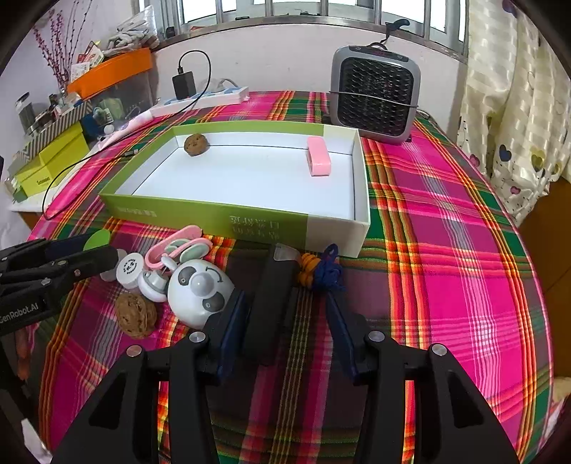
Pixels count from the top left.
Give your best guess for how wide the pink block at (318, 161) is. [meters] 0.020 meters
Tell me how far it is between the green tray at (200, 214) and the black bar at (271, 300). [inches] 3.2 inches
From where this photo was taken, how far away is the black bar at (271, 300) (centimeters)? 10.3 centimeters
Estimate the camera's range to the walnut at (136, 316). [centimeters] 10.0 centimeters
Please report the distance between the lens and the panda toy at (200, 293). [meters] 0.113 meters
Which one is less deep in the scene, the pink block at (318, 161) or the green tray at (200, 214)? the green tray
